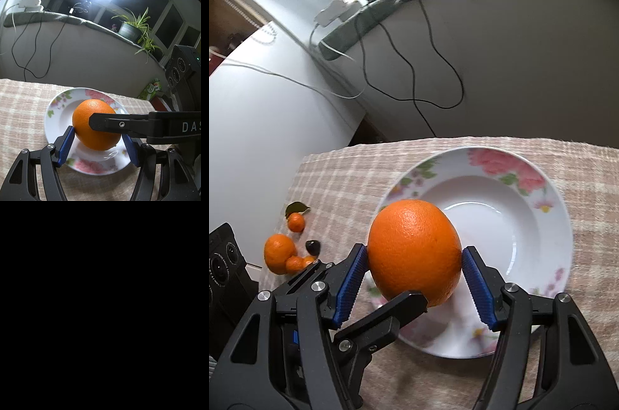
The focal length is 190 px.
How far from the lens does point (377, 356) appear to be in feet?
0.525

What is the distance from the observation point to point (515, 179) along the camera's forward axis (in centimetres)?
14.4

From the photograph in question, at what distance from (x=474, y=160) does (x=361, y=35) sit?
43.2cm

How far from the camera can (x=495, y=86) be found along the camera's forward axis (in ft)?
1.262

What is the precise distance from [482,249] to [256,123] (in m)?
0.555

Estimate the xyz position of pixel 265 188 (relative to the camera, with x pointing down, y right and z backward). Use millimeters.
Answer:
(-39, -386, -398)

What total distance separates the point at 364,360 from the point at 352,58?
592mm

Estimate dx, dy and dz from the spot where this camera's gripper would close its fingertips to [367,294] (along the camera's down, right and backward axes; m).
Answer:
(0.070, -0.053, -0.071)

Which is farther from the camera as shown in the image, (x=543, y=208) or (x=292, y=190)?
(x=292, y=190)

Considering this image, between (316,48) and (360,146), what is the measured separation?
0.419 m

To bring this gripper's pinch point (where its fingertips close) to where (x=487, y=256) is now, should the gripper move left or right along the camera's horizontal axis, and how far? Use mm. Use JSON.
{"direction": "right", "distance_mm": 62}

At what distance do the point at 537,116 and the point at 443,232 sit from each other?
1.663 ft

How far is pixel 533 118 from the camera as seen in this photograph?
0.425m

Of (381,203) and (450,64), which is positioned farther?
(450,64)

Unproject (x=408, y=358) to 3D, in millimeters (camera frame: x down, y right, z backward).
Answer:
(149, -4, -146)

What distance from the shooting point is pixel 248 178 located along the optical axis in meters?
0.352

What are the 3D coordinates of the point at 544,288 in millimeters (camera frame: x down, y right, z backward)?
(57, 89, -102)

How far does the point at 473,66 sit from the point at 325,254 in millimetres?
485

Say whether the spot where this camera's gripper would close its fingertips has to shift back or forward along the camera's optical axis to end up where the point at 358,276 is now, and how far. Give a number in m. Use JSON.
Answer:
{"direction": "back", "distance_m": 0.033}

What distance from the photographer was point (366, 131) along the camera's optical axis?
0.705 metres

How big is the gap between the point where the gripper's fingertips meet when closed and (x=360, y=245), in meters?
0.037

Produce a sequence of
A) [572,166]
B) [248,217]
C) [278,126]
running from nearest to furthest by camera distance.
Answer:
[572,166] < [248,217] < [278,126]

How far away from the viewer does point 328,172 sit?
1.133ft

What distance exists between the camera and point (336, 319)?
6.1cm

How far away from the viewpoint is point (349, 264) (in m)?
0.093

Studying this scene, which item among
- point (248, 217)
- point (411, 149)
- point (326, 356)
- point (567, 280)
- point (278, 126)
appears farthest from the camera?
point (278, 126)

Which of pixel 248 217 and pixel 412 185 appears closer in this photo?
pixel 412 185
